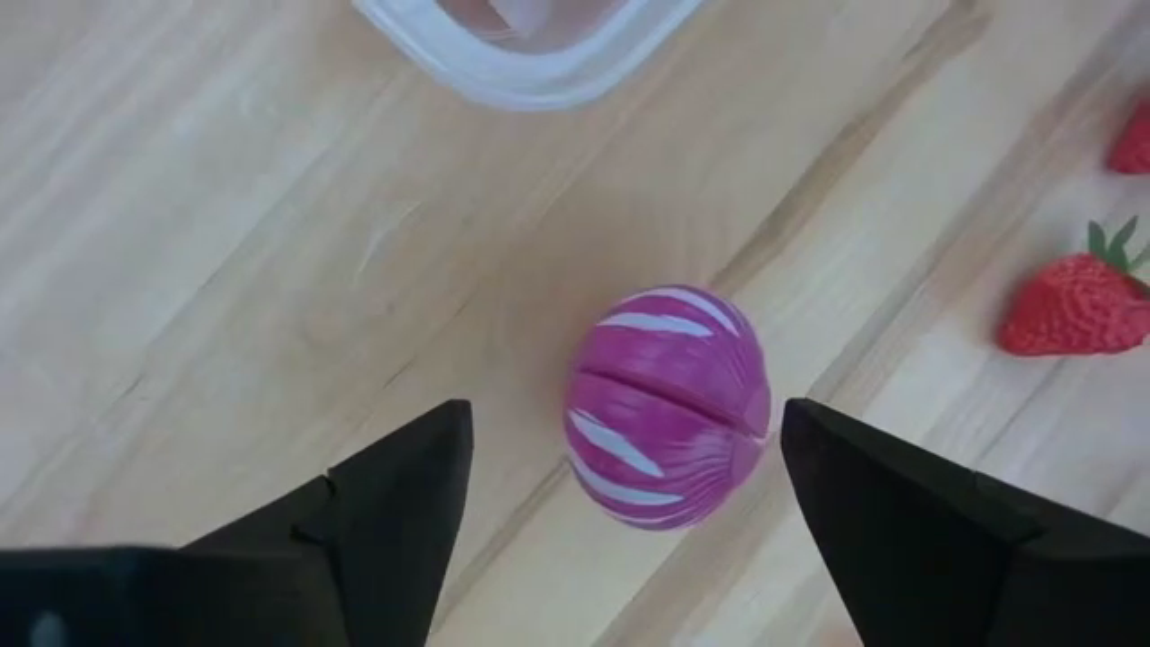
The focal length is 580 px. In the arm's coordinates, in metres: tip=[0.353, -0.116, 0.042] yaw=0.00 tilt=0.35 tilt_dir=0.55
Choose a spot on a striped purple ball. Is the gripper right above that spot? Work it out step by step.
Striped purple ball: pixel (669, 405)
Spot straight below the gripper: (629, 426)
Gap right in the picture: about 0.007 m
Gap up in the picture: about 0.004 m
Picture right, in the arm's axes = (cos(yaw), sin(yaw)) = (cos(0.00), sin(0.00)) = (1.000, 0.000)
Picture up, in the arm's axes = (-sin(yaw), cos(yaw)) = (0.000, 1.000)
Move = gap right * picture right + gap up * picture up = 0.007 * (1.000, 0.000) + 0.004 * (0.000, 1.000) = (0.007, 0.004) m
New position = tip + move = (0.353, -0.116) + (0.007, 0.004) = (0.360, -0.112) m
Length of the move = sqrt(0.007^2 + 0.004^2) = 0.008 m
Lined up (within 0.02 m)? 0.008 < 0.02, so yes
